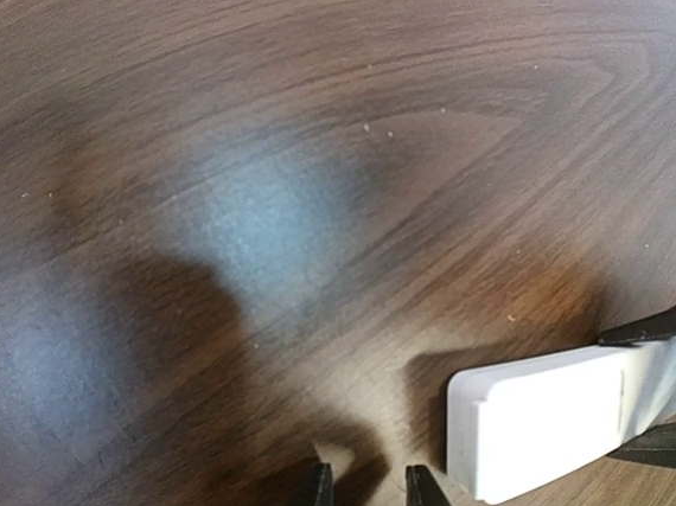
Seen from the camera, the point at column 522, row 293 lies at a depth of 11.6 cm.
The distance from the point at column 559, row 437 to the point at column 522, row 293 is 4.6 cm.
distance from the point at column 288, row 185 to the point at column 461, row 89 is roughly 6.5 cm
